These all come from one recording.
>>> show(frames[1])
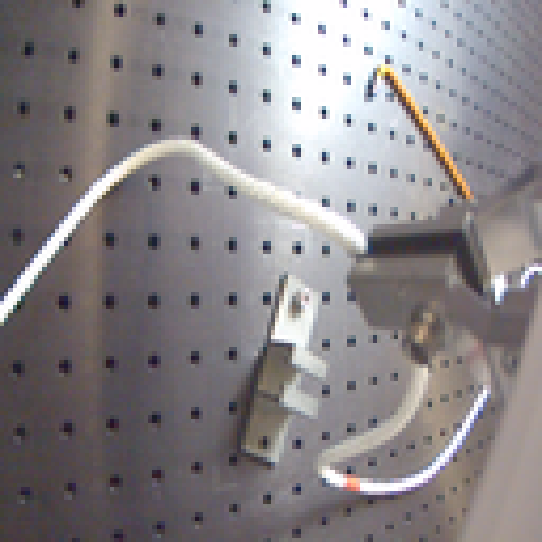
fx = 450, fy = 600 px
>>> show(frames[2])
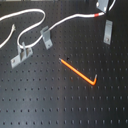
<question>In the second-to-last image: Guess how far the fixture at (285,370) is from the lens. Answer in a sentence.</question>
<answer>Along the camera's viewing axis, the fixture at (285,370) is 25.8 centimetres out.</answer>
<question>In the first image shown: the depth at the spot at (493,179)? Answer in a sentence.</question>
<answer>The z-distance from the camera to the spot at (493,179) is 45.8 centimetres.</answer>
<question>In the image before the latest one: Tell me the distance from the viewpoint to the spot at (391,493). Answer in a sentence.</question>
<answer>In camera coordinates, the spot at (391,493) has a depth of 35.0 centimetres.</answer>
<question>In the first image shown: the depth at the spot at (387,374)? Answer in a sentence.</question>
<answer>In camera coordinates, the spot at (387,374) has a depth of 34.5 centimetres.</answer>
